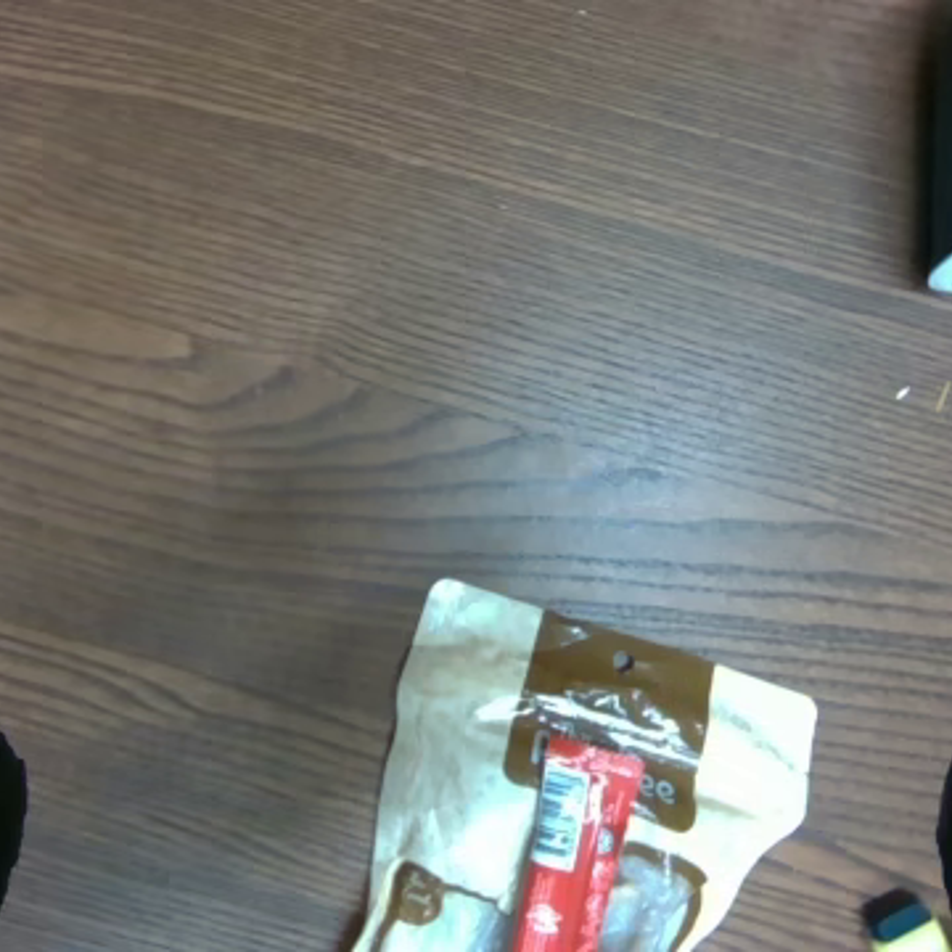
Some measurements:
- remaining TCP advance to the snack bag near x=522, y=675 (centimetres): 18.3
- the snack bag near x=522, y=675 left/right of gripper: right
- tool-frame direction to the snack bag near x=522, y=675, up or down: down
